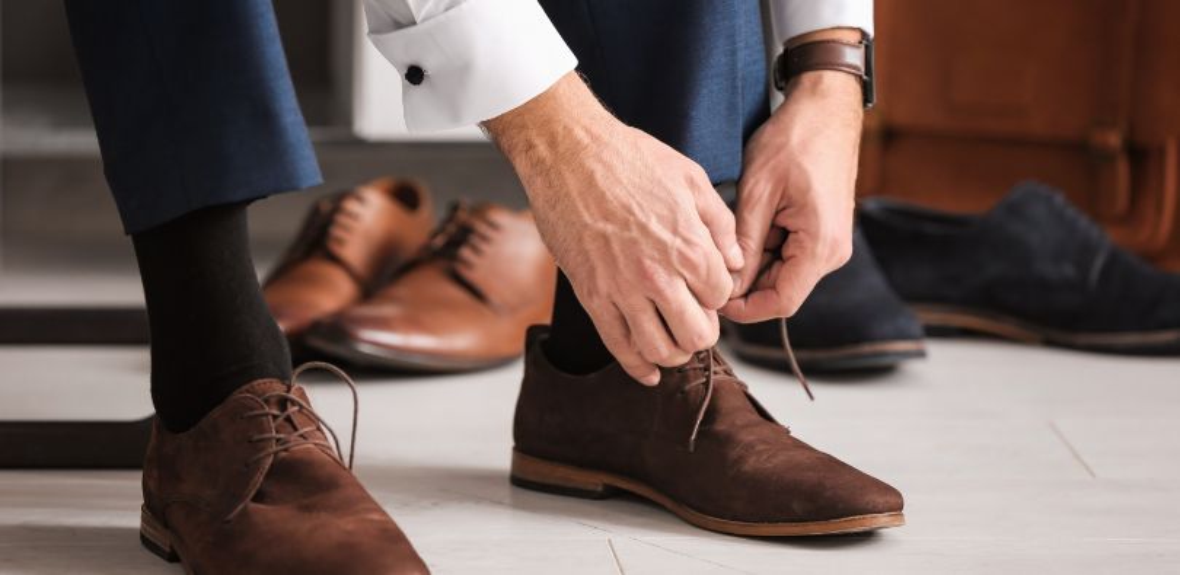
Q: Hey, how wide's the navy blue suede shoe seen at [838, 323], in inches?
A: Best guess: 3.3 in.
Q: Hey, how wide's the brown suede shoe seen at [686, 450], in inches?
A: Best guess: 4.4 in.
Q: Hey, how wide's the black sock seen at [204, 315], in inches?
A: Best guess: 2.9 in.
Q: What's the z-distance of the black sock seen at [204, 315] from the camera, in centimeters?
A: About 142.2 cm.
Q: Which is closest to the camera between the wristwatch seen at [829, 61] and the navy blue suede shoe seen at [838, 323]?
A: Looks like the wristwatch.
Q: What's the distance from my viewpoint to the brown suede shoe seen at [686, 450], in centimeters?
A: I'd estimate 153.5 cm.
